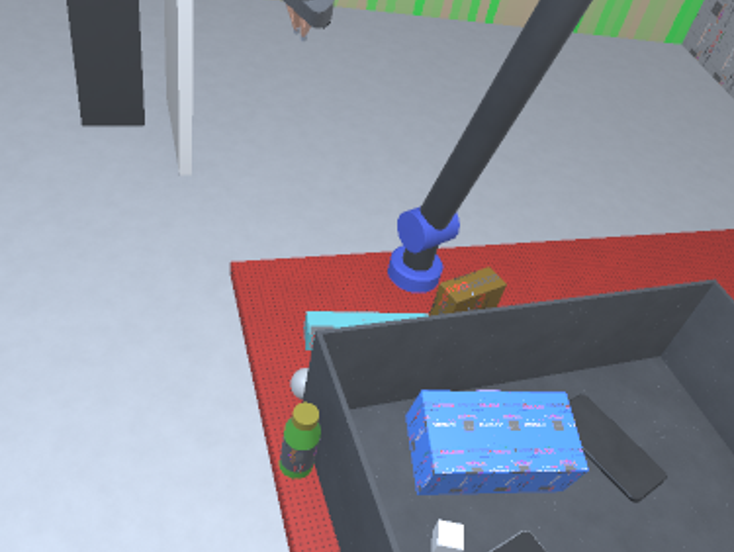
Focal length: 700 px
In this picture, how far from the camera is the cube at (447, 541)? Tell me briefly. 31.3 inches, roughly.
In this picture, how far from the camera is the bottle at (300, 441)? Tell me briefly. 31.5 inches, roughly.
In this picture, how far from the camera is point (623, 472)? Tell me briefly. 36.7 inches, roughly.
In this picture, how far from the camera is point (550, 398)? Tell me briefly. 33.6 inches, roughly.
